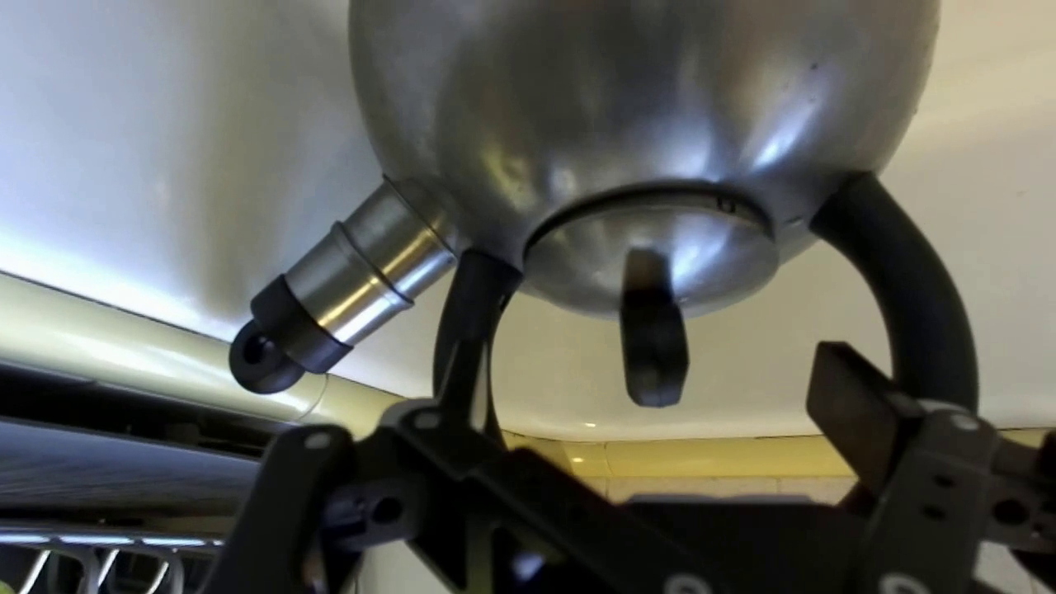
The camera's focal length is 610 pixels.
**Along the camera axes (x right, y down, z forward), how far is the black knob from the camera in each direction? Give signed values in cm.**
(3.3, 1.5, 16.0)

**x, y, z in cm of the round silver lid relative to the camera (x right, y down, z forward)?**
(1.0, -1.2, 16.2)

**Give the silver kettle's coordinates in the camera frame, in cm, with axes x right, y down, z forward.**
(2.5, -4.6, 13.4)

